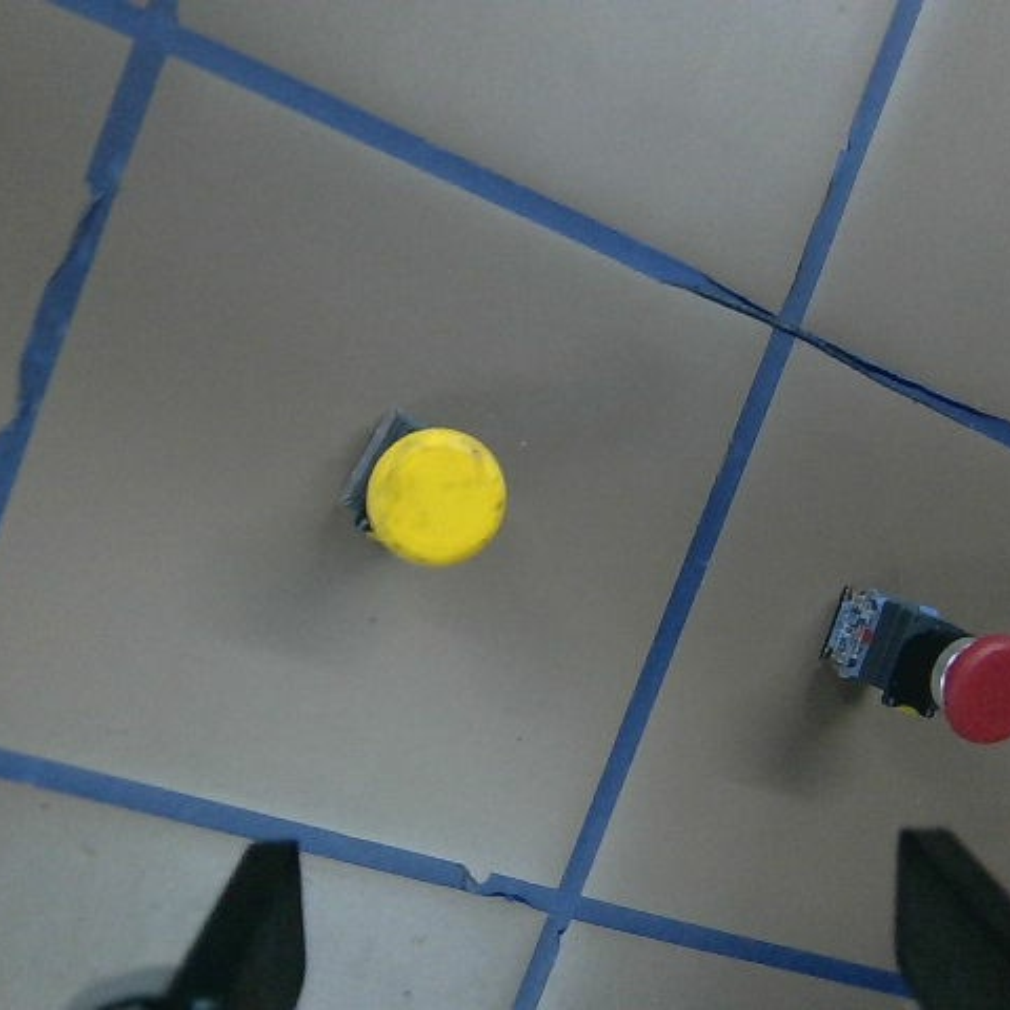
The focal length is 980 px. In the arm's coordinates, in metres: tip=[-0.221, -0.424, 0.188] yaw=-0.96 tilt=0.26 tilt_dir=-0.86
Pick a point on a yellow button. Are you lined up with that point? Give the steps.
Yellow button: at (438, 485)
Going straight down, the gripper lands at: (415, 626)
Offset right in the picture ≈ -0.004 m
Offset up in the picture ≈ 0.055 m
Picture right, in the arm's axes = (cos(yaw), sin(yaw)) = (cos(-0.96), sin(-0.96)) = (0.574, -0.819)
Picture up, in the arm's axes = (-sin(yaw), cos(yaw)) = (0.819, 0.574)
Move = offset right × picture right + offset up × picture up = -0.004 × (0.574, -0.819) + 0.055 × (0.819, 0.574) = (0.043, 0.035) m
New position = tip + move = (-0.221, -0.424) + (0.043, 0.035) = (-0.178, -0.389) m
Length of the move = √(0.043² + 0.035²) = 0.055 m
Lined up (within 0.02 m)? 0.055 ≥ 0.02, so no
